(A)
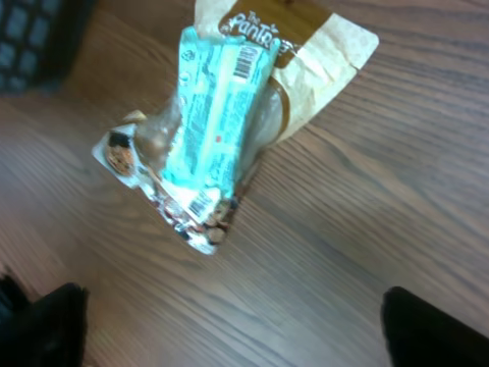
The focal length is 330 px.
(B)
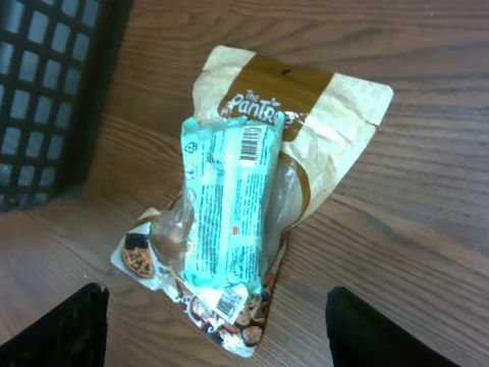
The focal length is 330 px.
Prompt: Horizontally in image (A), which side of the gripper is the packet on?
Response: right

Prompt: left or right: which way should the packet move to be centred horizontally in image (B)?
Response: left

